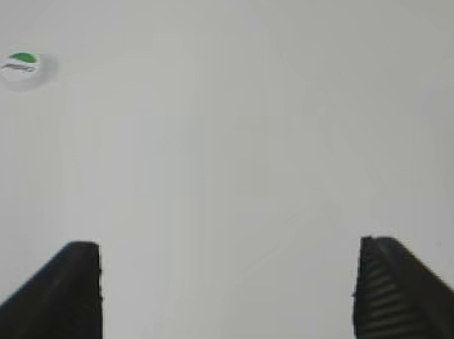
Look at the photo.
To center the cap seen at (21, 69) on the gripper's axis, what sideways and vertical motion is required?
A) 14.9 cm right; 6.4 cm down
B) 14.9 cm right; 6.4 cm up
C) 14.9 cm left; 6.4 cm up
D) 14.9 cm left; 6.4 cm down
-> D) 14.9 cm left; 6.4 cm down
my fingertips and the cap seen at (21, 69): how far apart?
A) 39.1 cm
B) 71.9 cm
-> A) 39.1 cm
